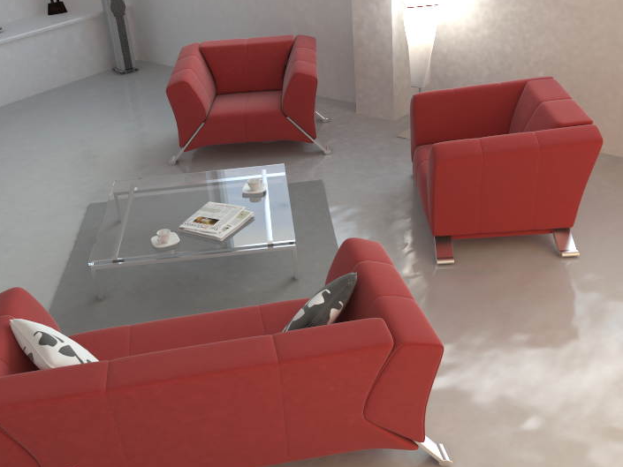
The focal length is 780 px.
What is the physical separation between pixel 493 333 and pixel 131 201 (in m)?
2.39

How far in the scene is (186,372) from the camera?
2694mm

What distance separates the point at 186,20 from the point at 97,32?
1.07m

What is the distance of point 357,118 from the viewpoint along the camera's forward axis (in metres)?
6.79

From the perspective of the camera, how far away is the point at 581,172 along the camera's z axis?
4.40 m

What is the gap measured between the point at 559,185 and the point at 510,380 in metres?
1.32

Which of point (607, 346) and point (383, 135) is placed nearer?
point (607, 346)

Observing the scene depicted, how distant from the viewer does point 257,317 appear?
3.55 m

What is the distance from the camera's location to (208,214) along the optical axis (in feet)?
15.2

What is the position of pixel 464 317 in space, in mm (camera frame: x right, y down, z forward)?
(798, 438, 4124)

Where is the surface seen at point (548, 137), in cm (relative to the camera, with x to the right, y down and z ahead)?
(131, -53, 435)

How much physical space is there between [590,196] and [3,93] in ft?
18.7

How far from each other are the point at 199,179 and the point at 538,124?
2171 mm

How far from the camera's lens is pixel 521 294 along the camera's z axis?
168 inches

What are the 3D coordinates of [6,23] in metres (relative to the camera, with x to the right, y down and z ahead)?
(-3.23, -2.23, 8.20)

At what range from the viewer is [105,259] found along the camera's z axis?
14.2ft

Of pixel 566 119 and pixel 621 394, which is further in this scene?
pixel 566 119

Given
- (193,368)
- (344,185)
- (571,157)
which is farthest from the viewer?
(344,185)

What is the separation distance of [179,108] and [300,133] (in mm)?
939

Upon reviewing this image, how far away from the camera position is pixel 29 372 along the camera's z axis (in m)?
2.76

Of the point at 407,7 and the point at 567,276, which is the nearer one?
the point at 567,276

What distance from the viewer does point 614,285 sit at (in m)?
4.29

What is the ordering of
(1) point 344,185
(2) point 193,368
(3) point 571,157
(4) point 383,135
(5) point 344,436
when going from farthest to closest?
(4) point 383,135 → (1) point 344,185 → (3) point 571,157 → (5) point 344,436 → (2) point 193,368
